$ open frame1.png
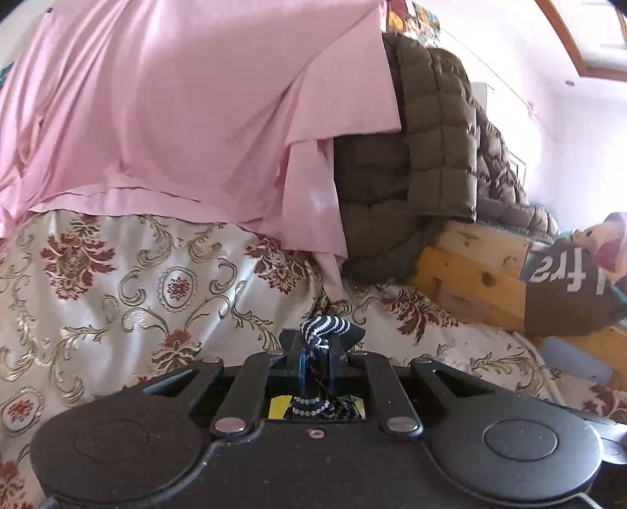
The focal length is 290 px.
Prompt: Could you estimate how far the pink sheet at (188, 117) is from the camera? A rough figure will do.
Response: About 0.68 m

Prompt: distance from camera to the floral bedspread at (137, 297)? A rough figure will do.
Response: About 0.37 m

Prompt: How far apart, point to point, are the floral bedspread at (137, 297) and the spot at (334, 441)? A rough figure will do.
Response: About 0.41 m

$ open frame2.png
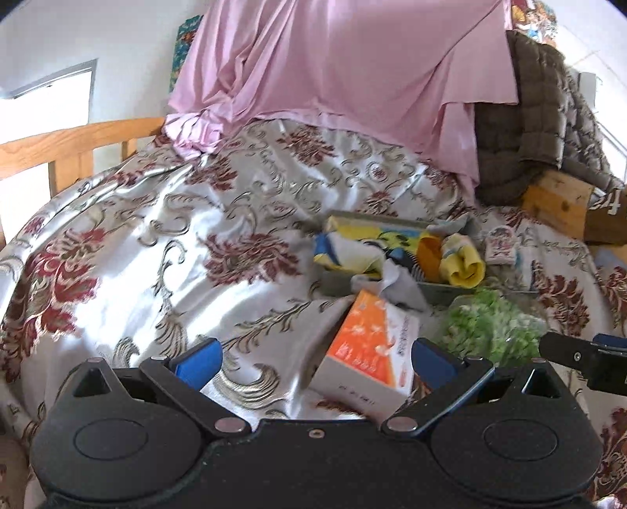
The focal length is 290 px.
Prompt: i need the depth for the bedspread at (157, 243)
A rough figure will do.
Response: About 0.28 m

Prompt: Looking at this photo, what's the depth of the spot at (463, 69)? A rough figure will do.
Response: About 0.72 m

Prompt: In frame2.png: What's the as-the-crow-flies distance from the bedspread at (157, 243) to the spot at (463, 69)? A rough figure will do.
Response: About 1.03 m

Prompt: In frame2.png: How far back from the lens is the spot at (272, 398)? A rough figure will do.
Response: About 0.22 m

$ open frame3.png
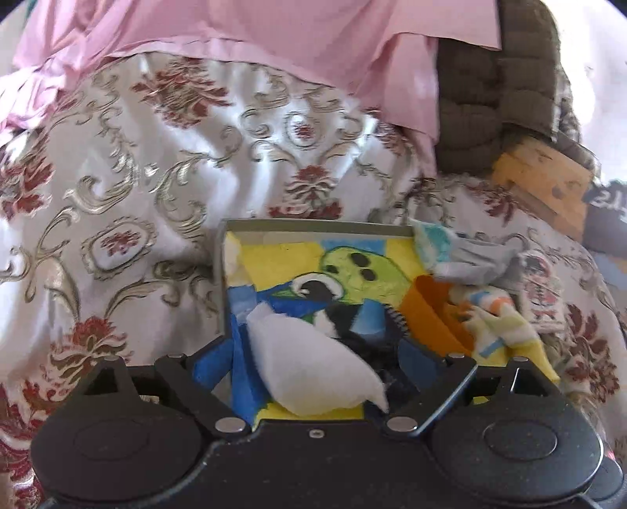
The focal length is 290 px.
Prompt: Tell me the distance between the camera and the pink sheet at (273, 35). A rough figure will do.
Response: About 0.57 m

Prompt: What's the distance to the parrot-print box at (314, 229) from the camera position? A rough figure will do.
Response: About 0.33 m

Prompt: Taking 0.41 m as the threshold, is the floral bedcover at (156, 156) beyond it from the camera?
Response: No

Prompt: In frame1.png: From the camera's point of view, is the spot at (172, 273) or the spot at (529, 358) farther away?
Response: The spot at (172, 273)

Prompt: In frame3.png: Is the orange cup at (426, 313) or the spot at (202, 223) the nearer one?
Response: The orange cup at (426, 313)

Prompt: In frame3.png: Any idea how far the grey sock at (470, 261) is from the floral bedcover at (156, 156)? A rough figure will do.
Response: About 0.34 m

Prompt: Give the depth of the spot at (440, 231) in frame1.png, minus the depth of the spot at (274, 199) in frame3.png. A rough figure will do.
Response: 0.25 m

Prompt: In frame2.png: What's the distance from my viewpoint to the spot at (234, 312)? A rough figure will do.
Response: About 0.30 m

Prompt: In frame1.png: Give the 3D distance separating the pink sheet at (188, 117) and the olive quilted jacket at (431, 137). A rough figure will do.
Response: About 0.63 m

